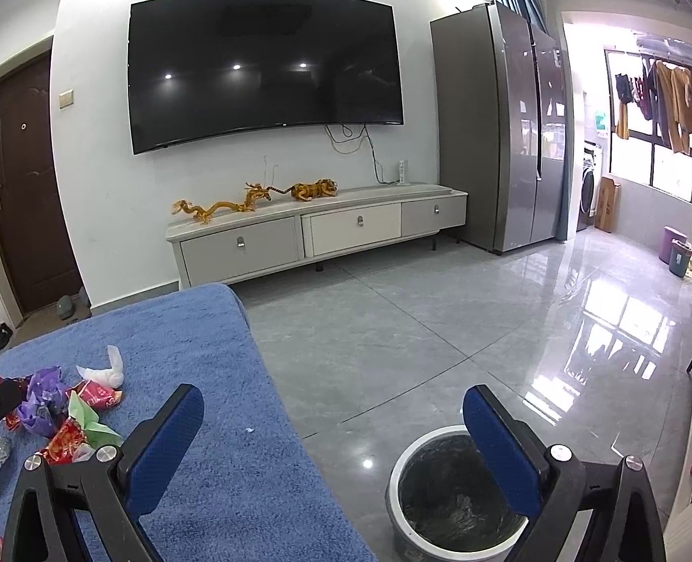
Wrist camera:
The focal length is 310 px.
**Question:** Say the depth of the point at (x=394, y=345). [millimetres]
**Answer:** I'd say 1104 mm.

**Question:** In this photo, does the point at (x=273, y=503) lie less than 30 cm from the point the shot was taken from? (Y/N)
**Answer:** Y.

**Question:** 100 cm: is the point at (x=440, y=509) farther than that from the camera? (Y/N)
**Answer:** N.

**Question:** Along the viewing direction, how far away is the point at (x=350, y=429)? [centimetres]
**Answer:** Approximately 77.2 cm.

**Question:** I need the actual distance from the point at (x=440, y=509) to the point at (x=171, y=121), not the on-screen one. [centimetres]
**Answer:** About 171.3 cm.

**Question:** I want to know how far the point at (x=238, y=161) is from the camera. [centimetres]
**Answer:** Looks like 144.5 cm.

